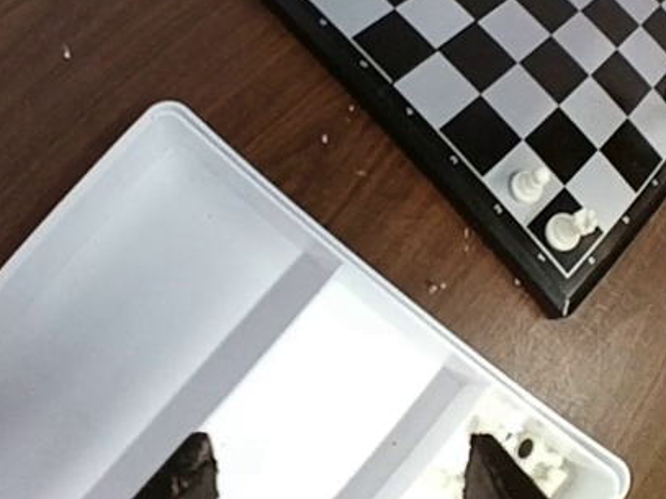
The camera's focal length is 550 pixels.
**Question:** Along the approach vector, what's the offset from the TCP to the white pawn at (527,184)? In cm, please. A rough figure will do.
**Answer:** 17 cm.

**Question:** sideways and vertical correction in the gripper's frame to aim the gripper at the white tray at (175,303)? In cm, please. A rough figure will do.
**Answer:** 8 cm to the left, then 6 cm down.

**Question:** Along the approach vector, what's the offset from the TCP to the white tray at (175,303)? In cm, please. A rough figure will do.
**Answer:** 13 cm.

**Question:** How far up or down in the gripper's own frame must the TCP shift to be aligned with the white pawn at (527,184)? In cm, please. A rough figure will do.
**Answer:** 2 cm down.

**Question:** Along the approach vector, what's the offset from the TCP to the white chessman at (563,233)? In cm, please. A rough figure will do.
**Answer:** 15 cm.

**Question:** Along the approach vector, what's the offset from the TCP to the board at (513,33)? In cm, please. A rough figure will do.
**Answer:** 23 cm.

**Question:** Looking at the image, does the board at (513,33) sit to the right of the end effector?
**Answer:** Yes.

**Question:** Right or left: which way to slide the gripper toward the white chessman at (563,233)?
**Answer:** Right.

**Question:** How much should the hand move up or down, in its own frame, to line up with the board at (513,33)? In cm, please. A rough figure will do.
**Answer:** 4 cm up.

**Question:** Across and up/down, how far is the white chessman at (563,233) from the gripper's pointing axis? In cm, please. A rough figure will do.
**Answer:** 10 cm to the right, then 4 cm down.

